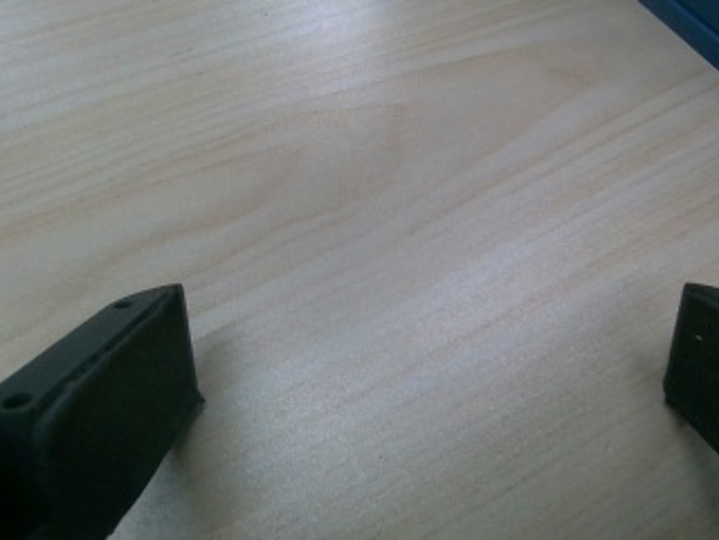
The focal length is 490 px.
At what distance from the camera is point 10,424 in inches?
2.05

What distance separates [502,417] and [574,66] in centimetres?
10.1

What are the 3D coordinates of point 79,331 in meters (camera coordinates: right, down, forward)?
(-0.039, 0.009, 0.068)

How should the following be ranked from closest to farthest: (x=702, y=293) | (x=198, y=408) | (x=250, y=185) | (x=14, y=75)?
(x=702, y=293) < (x=198, y=408) < (x=250, y=185) < (x=14, y=75)

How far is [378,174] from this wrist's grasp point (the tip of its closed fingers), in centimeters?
3.2

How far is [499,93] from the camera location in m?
0.130

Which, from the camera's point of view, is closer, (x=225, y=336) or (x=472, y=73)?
(x=225, y=336)

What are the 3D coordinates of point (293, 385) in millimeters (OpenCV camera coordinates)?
(-13, 23, 96)

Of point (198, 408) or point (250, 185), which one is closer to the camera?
point (198, 408)

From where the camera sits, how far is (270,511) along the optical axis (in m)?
0.086

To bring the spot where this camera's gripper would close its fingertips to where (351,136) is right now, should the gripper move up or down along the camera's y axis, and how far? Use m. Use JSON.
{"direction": "up", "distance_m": 0.041}

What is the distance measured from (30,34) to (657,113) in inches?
7.10

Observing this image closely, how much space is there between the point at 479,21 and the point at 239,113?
0.077m

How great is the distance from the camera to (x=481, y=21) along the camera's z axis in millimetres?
144

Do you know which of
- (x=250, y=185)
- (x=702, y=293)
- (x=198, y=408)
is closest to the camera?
(x=702, y=293)

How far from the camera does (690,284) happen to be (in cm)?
7.7

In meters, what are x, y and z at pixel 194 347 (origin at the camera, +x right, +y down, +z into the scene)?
(-0.033, 0.016, 0.100)

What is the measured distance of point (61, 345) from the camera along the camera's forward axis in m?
0.065

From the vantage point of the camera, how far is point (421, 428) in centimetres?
9.1

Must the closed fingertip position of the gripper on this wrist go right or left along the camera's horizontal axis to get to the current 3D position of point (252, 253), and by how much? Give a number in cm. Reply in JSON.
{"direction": "left", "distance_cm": 3.9}

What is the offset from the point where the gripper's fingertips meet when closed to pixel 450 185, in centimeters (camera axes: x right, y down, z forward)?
(0.7, -2.7, 0.5)

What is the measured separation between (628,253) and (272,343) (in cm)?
8.1

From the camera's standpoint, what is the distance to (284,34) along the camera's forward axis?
14.4cm

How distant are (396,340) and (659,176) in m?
0.078

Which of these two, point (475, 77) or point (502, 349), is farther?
point (475, 77)

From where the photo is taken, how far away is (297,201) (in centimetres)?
11.6

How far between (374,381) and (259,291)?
32 mm
